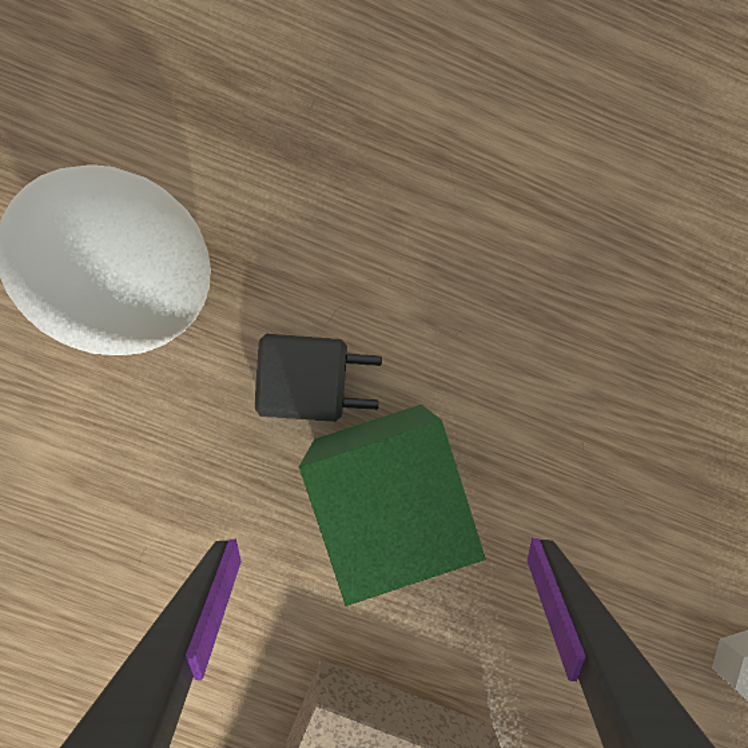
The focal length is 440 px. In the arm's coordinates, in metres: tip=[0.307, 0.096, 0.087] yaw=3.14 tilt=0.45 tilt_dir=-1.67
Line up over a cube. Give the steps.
Cube: at (390, 504)
Spot straight below the gripper: (380, 524)
Offset right in the picture ~ 0.004 m
Offset up in the picture ~ 0.007 m
Picture right, in the arm's axes = (cos(yaw), sin(yaw)) = (cos(3.14), sin(3.14)) = (-1.000, 0.002)
Picture up, in the arm's axes = (-sin(yaw), cos(yaw)) = (-0.002, -1.000)
Move = offset right * picture right + offset up * picture up = 0.004 * (-1.000, 0.002) + 0.007 * (-0.002, -1.000) = (-0.004, -0.007) m
New position = tip + move = (0.307, 0.096) + (-0.004, -0.007) = (0.303, 0.089) m
Length of the move = sqrt((-0.004)**2 + (-0.007)**2) = 0.008 m
Lined up to begin with (within 0.02 m)? 0.008 < 0.02, so yes
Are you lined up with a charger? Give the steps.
Charger: at (306, 378)
Spot straight below the gripper: (380, 524)
Offset right in the picture ~ -0.028 m
Offset up in the picture ~ 0.049 m
Picture right, in the arm's axes = (cos(yaw), sin(yaw)) = (cos(3.14), sin(3.14)) = (-1.000, 0.002)
Picture up, in the arm's axes = (-sin(yaw), cos(yaw)) = (-0.002, -1.000)
Move = offset right * picture right + offset up * picture up = -0.028 * (-1.000, 0.002) + 0.049 * (-0.002, -1.000) = (0.028, -0.049) m
New position = tip + move = (0.307, 0.096) + (0.028, -0.049) = (0.335, 0.047) m
Length of the move = sqrt(0.028**2 + (-0.049)**2) = 0.056 m
Lined up (within 0.02 m)? 0.056 >= 0.02, so no
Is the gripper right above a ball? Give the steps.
Ball: at (103, 259)
Spot straight below the gripper: (380, 524)
Offset right in the picture ~ -0.083 m
Offset up in the picture ~ 0.088 m
Picture right, in the arm's axes = (cos(yaw), sin(yaw)) = (cos(3.14), sin(3.14)) = (-1.000, 0.002)
Picture up, in the arm's axes = (-sin(yaw), cos(yaw)) = (-0.002, -1.000)
Move = offset right * picture right + offset up * picture up = -0.083 * (-1.000, 0.002) + 0.088 * (-0.002, -1.000) = (0.083, -0.088) m
New position = tip + move = (0.307, 0.096) + (0.083, -0.088) = (0.390, 0.008) m
Length of the move = sqrt(0.083**2 + (-0.088)**2) = 0.121 m
Lined up (within 0.02 m)? 0.121 >= 0.02, so no
